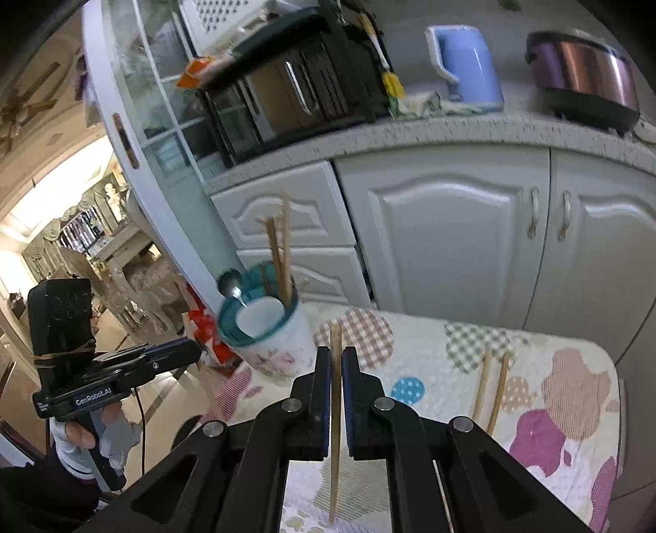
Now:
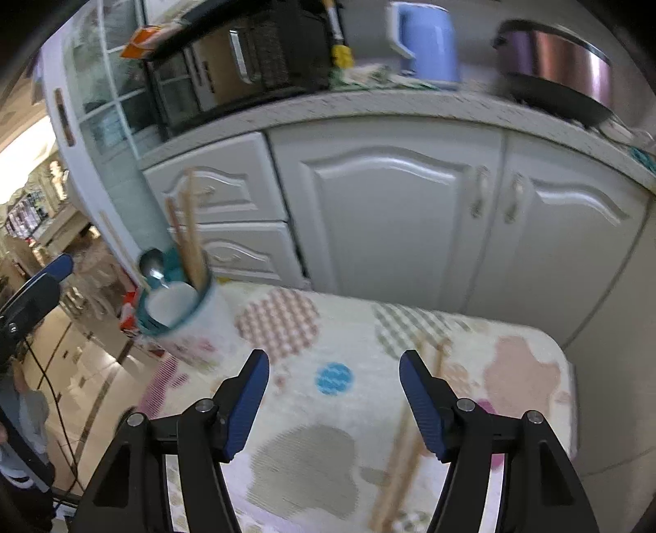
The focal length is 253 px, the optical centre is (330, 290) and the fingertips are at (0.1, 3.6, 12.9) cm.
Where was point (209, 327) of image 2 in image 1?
[292, 340]
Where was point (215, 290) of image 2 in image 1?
[299, 306]
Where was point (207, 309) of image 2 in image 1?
[291, 324]
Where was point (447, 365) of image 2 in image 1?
[510, 377]
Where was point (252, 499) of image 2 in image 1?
[318, 503]
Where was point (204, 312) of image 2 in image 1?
[289, 326]
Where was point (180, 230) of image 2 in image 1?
[277, 251]
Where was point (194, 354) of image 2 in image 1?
[275, 365]
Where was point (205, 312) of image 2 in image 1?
[290, 326]
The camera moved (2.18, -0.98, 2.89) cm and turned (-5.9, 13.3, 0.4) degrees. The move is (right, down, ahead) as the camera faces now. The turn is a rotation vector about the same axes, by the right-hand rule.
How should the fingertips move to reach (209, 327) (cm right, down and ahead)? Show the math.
In image 1: (292, 340)
Lens distortion: too large to triangulate
Depth by eye ≈ 25.8 cm
Right of the camera ≈ -13.6 cm
Down from the camera ≈ 4.1 cm
Offset = (right, down, depth) - fingertips = (-13.6, 4.1, 25.8) - (0.1, 3.6, 12.9) = (-13.7, 0.5, 12.9) cm
Between the fingers? no
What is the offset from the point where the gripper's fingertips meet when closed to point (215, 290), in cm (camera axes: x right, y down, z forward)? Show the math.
In image 1: (299, 306)
Lens distortion: too large to triangulate
Depth by eye ≈ 26.3 cm
Right of the camera ≈ -13.0 cm
Down from the camera ≈ 0.0 cm
Offset = (right, down, depth) - fingertips = (-13.0, 0.0, 26.3) - (0.1, 3.6, 12.9) = (-13.1, -3.6, 13.4) cm
Between the fingers? no
